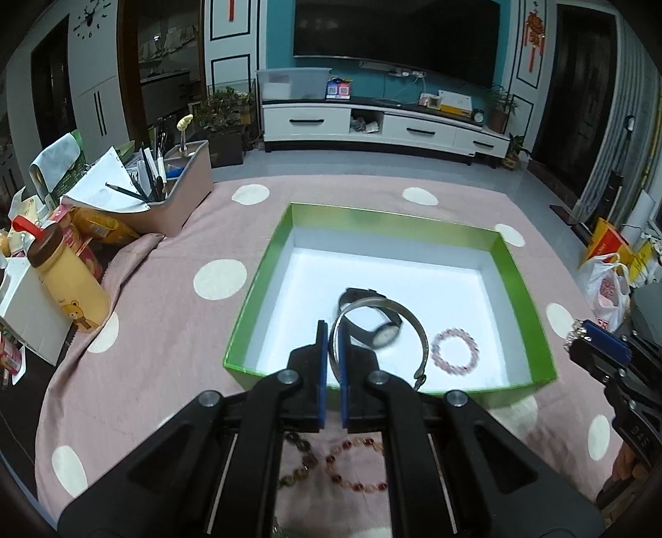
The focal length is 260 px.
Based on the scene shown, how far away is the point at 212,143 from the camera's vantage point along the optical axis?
1.420 meters

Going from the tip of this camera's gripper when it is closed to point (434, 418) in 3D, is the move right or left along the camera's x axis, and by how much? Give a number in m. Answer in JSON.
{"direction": "right", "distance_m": 0.032}

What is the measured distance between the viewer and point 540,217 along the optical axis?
1.370 m

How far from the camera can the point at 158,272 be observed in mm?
299

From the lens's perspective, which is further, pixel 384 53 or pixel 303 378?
pixel 384 53

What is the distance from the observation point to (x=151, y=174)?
32.2 centimetres

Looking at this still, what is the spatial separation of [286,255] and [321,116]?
1.572m

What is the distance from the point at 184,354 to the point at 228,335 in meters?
0.054

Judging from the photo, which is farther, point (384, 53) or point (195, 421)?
point (384, 53)

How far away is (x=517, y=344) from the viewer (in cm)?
21.0

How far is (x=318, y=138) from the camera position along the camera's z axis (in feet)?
5.412

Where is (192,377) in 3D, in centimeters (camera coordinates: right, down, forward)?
(-13.8, 11.4, 20.7)

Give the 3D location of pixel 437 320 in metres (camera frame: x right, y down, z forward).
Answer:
(0.122, 0.066, 0.269)

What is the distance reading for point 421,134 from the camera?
1.644 metres

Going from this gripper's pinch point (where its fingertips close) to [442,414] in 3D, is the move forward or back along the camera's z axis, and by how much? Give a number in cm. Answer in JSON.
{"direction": "back", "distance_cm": 6.8}

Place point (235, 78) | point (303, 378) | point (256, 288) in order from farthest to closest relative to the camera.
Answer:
point (235, 78) > point (256, 288) > point (303, 378)

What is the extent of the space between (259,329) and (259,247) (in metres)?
0.150

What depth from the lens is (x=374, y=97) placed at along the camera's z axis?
1703 mm

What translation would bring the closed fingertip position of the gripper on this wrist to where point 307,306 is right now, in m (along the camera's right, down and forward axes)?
(-0.026, 0.013, 0.146)

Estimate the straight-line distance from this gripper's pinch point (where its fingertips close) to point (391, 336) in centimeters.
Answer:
12.6

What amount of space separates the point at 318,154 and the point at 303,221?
5.153 ft

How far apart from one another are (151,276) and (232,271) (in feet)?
0.415

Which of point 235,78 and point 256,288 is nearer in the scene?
point 256,288

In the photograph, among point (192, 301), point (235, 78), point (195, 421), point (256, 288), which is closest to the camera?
point (195, 421)

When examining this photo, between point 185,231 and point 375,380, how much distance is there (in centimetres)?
39.1

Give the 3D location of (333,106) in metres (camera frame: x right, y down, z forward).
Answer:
(0.016, -1.046, 1.484)

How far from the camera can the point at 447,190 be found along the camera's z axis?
0.497 m
